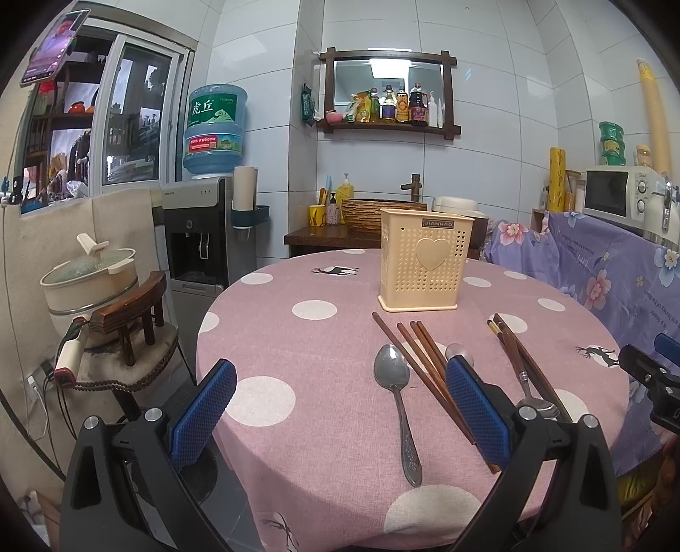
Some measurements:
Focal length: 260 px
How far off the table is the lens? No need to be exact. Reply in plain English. The camera is 7 inches above the table.
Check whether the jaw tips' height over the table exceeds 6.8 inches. no
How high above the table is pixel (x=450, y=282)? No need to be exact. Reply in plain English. Relative to the table, the height of pixel (x=450, y=282) is 2 inches.
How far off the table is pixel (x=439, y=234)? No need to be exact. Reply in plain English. Measured up from the table, pixel (x=439, y=234) is at 5 inches.
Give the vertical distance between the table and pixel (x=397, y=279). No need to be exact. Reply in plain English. Relative to the table, the height of pixel (x=397, y=279) is 2 inches.
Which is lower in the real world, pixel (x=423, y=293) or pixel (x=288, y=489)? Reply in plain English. The one that's lower is pixel (x=288, y=489).
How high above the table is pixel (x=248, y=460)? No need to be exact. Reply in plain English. Pixel (x=248, y=460) is 0 inches above the table.
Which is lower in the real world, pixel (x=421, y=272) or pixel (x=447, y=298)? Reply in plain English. Of pixel (x=421, y=272) and pixel (x=447, y=298), pixel (x=447, y=298) is lower.
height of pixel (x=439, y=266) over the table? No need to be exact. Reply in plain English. Relative to the table, the height of pixel (x=439, y=266) is 3 inches.
